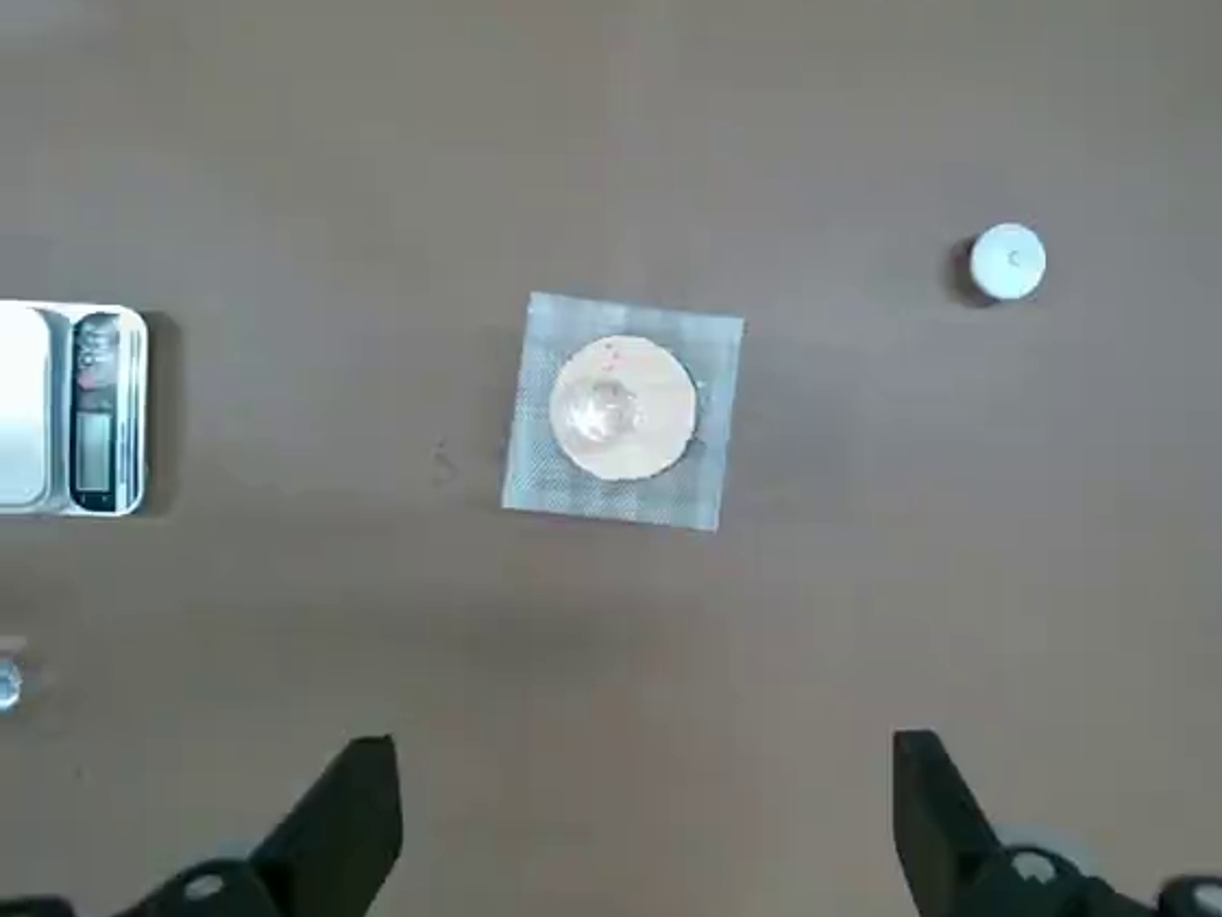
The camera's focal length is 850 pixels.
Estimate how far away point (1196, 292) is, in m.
0.609
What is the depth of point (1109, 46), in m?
0.602
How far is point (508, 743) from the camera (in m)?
0.619
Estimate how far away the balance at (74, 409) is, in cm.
58.9
